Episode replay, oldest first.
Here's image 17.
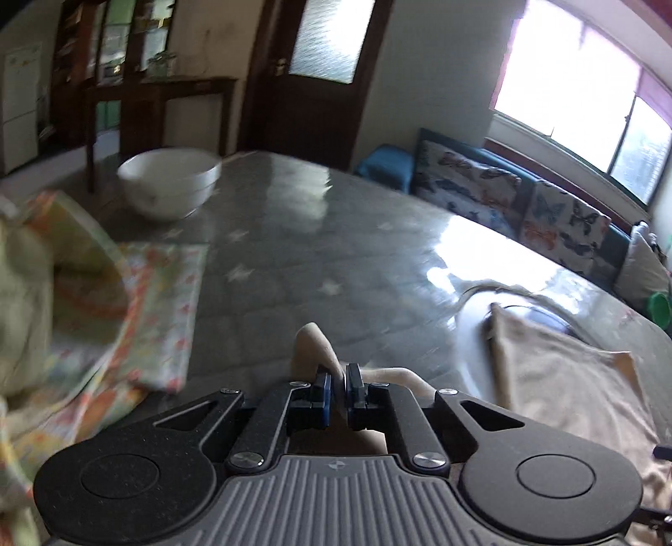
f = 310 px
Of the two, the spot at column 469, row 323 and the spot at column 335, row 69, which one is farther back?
The more distant is the spot at column 335, row 69.

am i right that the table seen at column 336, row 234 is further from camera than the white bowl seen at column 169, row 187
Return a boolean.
True

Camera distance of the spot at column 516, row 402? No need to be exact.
Somewhere near 9 inches.

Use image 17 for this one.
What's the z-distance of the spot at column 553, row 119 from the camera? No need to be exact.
About 74 inches from the camera.

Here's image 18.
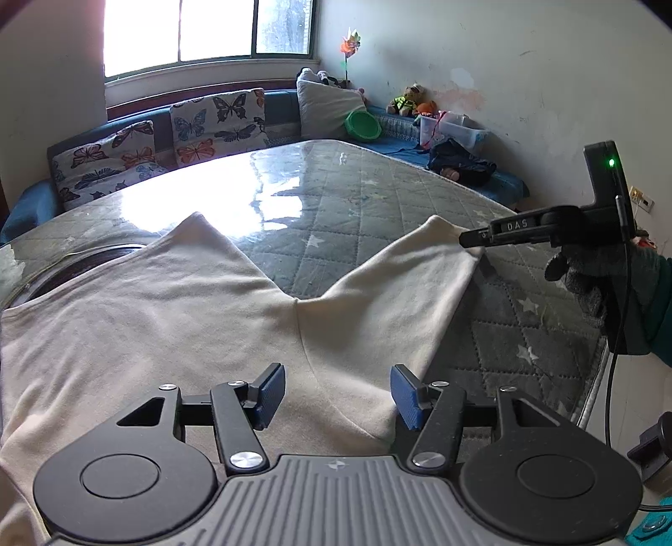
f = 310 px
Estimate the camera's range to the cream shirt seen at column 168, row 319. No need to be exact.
9 inches.

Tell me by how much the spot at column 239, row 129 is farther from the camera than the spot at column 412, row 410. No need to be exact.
It's 60 inches farther away.

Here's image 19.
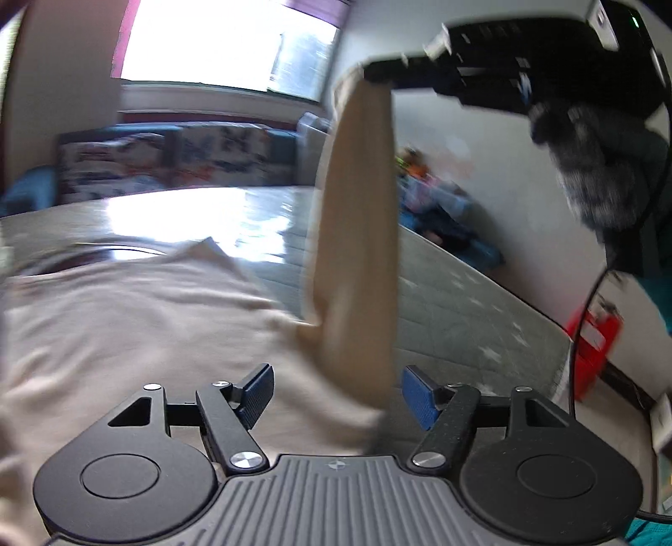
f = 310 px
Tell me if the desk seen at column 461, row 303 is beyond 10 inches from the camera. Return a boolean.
True

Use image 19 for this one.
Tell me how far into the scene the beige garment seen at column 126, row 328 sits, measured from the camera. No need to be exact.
It's roughly 9 inches from the lens.

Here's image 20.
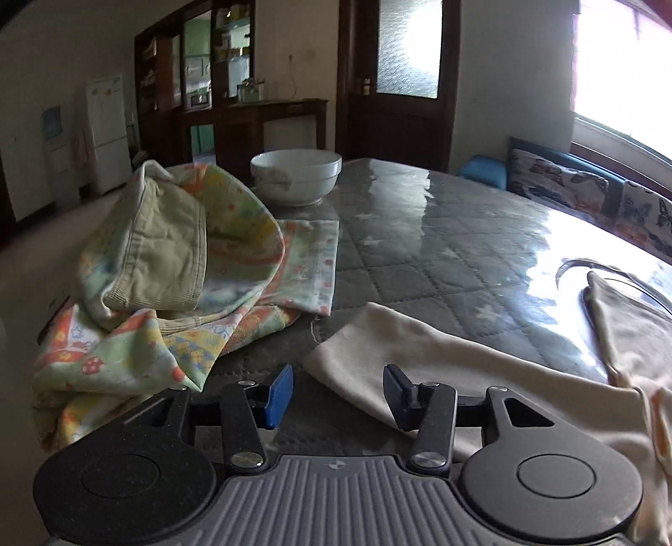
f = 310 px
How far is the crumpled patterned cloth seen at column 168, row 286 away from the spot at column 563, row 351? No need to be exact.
About 13 inches.

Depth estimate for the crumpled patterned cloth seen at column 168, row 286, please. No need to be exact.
Depth: 8 inches.

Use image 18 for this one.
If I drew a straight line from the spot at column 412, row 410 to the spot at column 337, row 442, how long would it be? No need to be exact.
approx 3 inches

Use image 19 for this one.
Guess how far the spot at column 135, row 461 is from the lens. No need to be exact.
About 2 inches.

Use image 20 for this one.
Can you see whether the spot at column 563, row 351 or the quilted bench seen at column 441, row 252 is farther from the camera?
It would be the quilted bench seen at column 441, row 252.

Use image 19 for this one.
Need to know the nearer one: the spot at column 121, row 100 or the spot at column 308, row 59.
The spot at column 121, row 100 sits closer.

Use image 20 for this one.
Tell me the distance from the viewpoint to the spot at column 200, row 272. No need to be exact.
Close to 9 inches.

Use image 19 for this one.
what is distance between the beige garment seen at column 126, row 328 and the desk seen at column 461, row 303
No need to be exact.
Estimated: 16 inches.

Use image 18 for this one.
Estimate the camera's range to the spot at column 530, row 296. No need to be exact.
The camera is 11 inches from the spot at column 530, row 296.

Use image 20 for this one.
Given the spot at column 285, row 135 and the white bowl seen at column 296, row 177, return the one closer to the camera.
Going with the white bowl seen at column 296, row 177.

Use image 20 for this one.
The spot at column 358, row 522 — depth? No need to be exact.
The spot at column 358, row 522 sits about 2 inches away.

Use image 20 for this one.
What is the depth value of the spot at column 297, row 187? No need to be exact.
16 inches from the camera.

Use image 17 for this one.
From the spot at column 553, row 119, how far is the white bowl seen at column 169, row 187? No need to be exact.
Roughly 114 inches in a straight line.

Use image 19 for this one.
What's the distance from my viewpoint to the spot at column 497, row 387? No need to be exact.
The spot at column 497, row 387 sits about 11 inches away.

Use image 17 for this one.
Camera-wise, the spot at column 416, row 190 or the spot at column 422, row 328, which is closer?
The spot at column 422, row 328.

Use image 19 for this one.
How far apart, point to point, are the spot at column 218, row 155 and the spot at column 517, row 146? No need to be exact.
76 inches

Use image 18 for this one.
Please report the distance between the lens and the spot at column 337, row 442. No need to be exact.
6 inches, roughly.

